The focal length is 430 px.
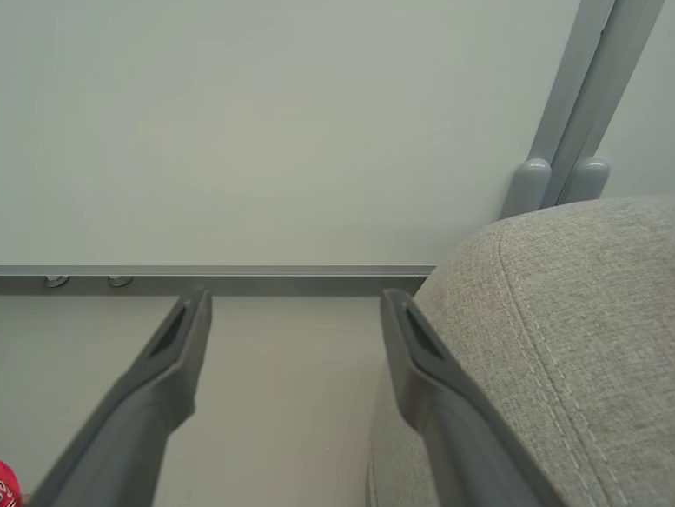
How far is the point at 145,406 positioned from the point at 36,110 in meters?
0.489

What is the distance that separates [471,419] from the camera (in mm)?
74

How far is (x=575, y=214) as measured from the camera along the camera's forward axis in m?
0.247

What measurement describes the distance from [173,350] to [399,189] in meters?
0.459

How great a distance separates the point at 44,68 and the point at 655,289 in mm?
513

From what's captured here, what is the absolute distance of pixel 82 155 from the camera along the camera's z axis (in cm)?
45.6

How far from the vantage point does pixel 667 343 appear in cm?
16.5

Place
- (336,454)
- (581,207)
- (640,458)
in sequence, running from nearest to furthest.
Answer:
(640,458)
(581,207)
(336,454)

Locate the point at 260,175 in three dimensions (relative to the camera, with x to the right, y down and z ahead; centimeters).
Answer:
(-9.0, -9.1, 49.2)

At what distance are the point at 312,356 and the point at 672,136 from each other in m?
0.476

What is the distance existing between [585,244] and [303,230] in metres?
0.367

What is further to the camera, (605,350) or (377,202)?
(377,202)

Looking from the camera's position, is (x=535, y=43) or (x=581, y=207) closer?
(x=581, y=207)

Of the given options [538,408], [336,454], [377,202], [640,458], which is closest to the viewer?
[640,458]

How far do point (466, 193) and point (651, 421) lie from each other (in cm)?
40.5

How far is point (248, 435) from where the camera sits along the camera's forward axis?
1.534 ft

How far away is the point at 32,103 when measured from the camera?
0.415 m

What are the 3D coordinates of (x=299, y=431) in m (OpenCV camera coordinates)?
(-0.043, 0.203, 0.476)

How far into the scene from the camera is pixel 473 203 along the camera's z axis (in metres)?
0.537

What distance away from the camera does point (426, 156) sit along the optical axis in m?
0.495

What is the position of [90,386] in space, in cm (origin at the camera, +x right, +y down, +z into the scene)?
(-31.3, 17.0, 49.9)

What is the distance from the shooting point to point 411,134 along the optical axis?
476mm

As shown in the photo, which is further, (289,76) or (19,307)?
(19,307)
